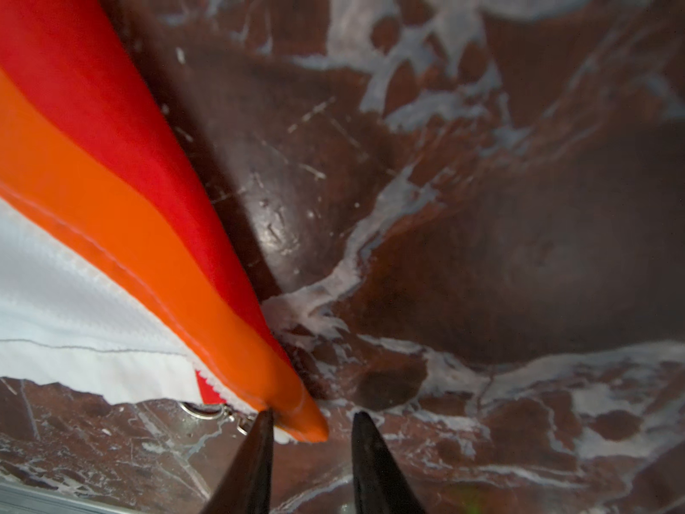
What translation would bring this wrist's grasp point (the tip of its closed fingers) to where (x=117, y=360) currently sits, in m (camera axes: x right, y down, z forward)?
(-0.070, -0.016, 0.003)

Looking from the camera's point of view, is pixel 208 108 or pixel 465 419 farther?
pixel 465 419

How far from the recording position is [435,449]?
0.361ft

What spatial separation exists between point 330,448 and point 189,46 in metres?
0.129

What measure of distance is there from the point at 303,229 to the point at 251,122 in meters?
0.025

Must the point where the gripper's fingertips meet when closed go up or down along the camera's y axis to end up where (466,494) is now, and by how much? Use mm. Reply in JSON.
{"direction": "down", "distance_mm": 39}

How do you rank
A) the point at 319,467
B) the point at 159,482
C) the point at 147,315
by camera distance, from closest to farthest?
the point at 147,315
the point at 319,467
the point at 159,482

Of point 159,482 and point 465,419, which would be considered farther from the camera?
point 159,482

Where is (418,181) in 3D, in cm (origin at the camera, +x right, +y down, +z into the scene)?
(1.5, -1.5, 6.3)

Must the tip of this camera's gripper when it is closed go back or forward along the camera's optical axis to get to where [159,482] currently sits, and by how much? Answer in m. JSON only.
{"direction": "forward", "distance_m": 0.059}

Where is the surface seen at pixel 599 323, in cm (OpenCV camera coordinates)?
(6.1, 1.5, 7.8)

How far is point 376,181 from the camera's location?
6.3 cm

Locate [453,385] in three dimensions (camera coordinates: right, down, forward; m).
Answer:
(0.033, 0.037, 0.092)

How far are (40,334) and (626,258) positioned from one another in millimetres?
172

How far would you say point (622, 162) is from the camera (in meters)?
0.060

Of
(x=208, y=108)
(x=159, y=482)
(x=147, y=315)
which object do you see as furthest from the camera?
(x=159, y=482)

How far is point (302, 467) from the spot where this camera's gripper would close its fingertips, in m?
0.050

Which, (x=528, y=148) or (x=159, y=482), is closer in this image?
(x=528, y=148)

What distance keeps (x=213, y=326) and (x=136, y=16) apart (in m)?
0.064

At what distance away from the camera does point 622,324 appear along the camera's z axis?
3.04 inches

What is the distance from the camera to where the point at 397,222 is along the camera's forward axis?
67 millimetres

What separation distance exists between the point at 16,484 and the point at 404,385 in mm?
299

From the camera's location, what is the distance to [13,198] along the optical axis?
0.060m

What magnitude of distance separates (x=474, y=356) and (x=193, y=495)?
173 mm

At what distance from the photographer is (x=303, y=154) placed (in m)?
0.061

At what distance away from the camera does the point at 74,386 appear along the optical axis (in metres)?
0.110

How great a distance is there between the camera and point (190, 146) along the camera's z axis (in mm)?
61
